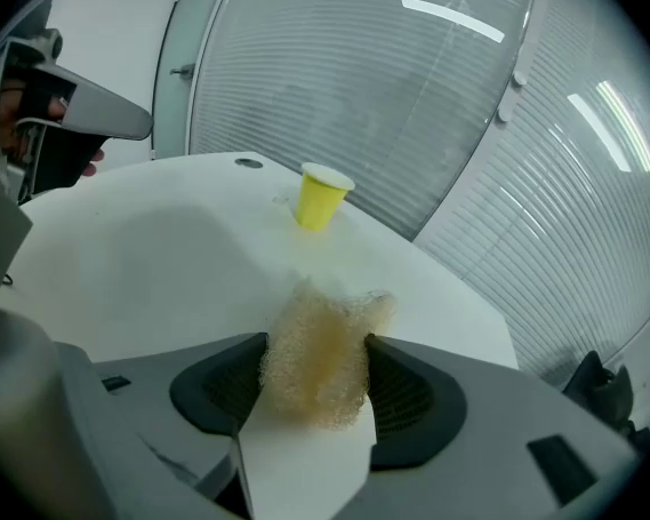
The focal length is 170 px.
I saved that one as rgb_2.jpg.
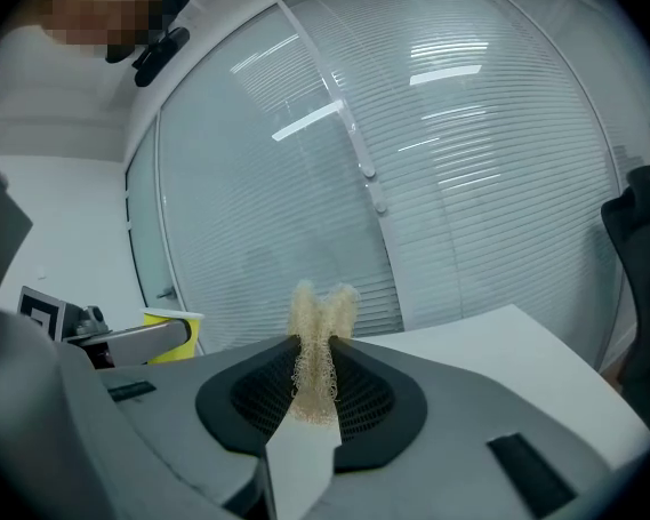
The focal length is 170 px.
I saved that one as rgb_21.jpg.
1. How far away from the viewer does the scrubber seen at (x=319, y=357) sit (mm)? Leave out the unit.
87
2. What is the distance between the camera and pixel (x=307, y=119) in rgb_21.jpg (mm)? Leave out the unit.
421
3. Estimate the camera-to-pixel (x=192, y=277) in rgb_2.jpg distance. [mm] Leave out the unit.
132
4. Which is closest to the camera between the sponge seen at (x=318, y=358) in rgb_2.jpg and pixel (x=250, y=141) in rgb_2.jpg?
sponge seen at (x=318, y=358) in rgb_2.jpg
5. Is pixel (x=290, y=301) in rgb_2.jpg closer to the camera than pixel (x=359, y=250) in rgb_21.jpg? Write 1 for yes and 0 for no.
1
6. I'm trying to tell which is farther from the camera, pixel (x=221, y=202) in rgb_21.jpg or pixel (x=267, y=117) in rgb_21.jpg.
pixel (x=221, y=202) in rgb_21.jpg
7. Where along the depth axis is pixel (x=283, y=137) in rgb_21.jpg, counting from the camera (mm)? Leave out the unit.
455
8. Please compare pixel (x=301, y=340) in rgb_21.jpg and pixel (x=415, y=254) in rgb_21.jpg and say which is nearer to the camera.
pixel (x=301, y=340) in rgb_21.jpg
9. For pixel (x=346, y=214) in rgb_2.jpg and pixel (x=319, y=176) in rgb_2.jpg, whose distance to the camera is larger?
pixel (x=346, y=214) in rgb_2.jpg
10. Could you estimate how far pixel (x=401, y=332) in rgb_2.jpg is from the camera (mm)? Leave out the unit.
175
